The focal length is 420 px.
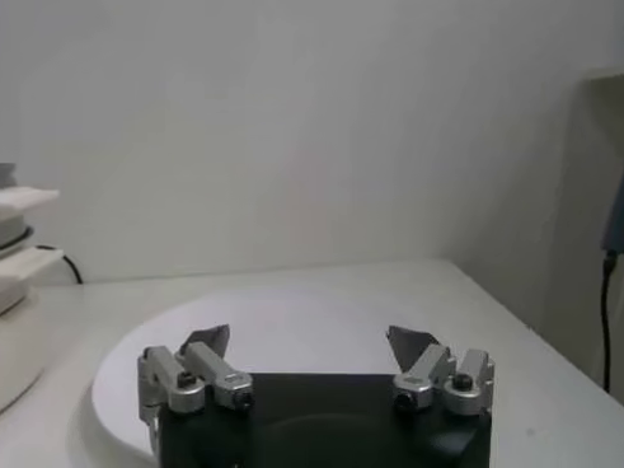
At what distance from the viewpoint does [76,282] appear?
696 mm

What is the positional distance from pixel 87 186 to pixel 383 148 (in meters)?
0.483

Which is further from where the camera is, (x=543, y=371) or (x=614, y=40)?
(x=614, y=40)

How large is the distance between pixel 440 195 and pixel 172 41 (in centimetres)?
48.2

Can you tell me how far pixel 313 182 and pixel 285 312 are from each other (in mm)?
241

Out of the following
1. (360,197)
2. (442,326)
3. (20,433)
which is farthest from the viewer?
(360,197)

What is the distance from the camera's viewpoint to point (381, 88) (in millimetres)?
643

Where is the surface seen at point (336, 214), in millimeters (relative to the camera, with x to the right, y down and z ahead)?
(39, -32, 691)

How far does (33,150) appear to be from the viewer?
2.121 feet

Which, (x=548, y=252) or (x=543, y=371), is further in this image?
(x=548, y=252)

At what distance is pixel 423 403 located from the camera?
14.8 cm

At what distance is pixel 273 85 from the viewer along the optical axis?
633 mm

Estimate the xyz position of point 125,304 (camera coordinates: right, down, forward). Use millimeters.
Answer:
(-278, 105, 601)

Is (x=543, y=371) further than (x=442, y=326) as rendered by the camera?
No

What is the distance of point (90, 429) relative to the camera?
344mm

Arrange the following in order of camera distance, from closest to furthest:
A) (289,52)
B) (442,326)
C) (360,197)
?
1. (442,326)
2. (289,52)
3. (360,197)

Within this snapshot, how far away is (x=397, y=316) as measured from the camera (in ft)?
1.649

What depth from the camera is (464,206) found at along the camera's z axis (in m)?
0.701

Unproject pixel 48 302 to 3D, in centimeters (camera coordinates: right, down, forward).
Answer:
(-41.2, 10.6, 62.6)

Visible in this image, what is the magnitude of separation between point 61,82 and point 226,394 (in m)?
0.665

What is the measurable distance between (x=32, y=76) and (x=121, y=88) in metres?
0.140

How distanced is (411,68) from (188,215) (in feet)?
1.375

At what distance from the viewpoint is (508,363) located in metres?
0.403
